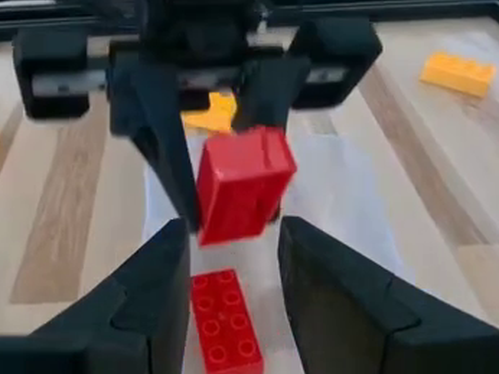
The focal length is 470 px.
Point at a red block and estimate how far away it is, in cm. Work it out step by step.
Pixel: (234, 364)
Edge pixels: (197, 334), (251, 323)
Apparent size = √((251 - 197)² + (334 - 323)²) = 55 px
Actual size ≈ 3.1 cm
Distance from the camera = focal length · actual size / apparent size = 470 · 3.1 / 55 = 26.5 cm
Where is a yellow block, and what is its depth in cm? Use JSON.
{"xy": [221, 106], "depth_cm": 45.1}
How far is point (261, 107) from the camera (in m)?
0.23
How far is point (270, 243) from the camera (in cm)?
34.3
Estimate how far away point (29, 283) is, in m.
0.32
